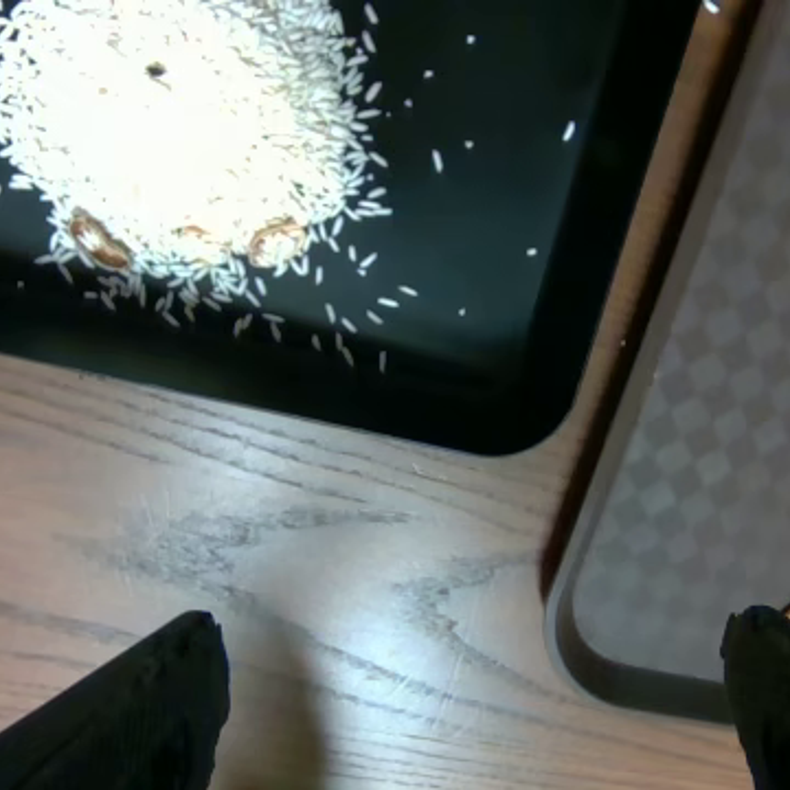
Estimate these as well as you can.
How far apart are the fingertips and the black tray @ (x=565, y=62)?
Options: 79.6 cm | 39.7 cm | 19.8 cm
19.8 cm
